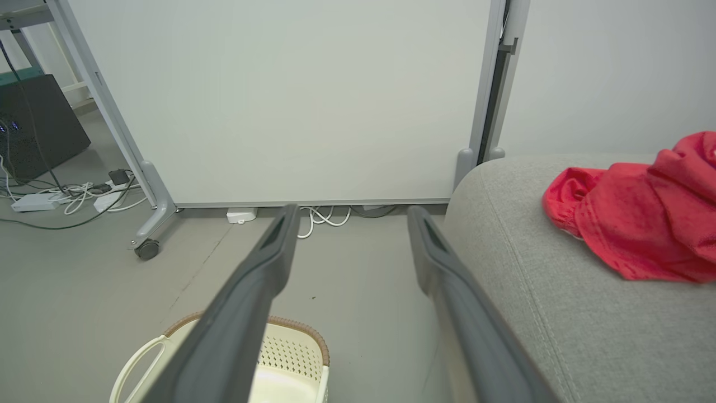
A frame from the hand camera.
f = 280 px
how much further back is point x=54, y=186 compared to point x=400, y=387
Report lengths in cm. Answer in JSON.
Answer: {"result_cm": 74.8}
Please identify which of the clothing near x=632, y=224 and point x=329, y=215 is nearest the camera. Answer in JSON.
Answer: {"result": "clothing near x=632, y=224"}
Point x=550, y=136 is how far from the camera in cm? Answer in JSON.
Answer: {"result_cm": 68.8}
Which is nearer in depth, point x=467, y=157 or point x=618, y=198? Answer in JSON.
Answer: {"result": "point x=618, y=198"}
